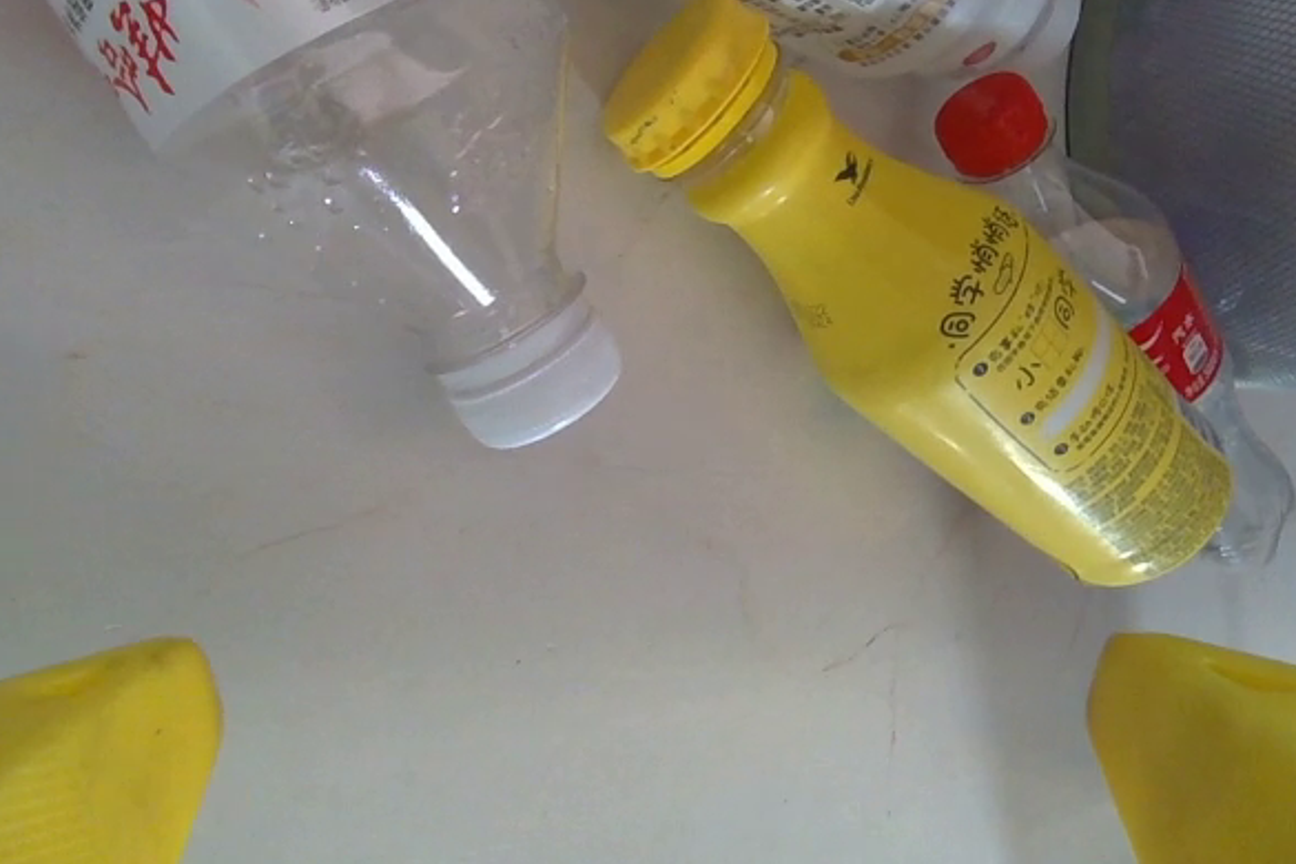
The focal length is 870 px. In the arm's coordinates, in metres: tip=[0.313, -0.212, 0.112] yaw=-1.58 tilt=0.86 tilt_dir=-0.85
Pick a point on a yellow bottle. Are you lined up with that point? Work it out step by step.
Yellow bottle: pixel (947, 337)
Going straight down, the gripper lands at: (322, 574)
Error right in the picture ≈ 0.126 m
Error up in the picture ≈ 0.047 m
Picture right, in the arm's axes = (cos(yaw), sin(yaw)) = (cos(-1.58), sin(-1.58)) = (-0.009, -1.000)
Picture up, in the arm's axes = (-sin(yaw), cos(yaw)) = (1.000, -0.009)
Move = error right × picture right + error up × picture up = 0.126 × (-0.009, -1.000) + 0.047 × (1.000, -0.009) = (0.046, -0.126) m
New position = tip + move = (0.313, -0.212) + (0.046, -0.126) = (0.359, -0.338) m
Distance to move = √(0.046² + (-0.126)²) = 0.134 m
Lined up (within 0.02 m)? 0.134 ≥ 0.02, so no
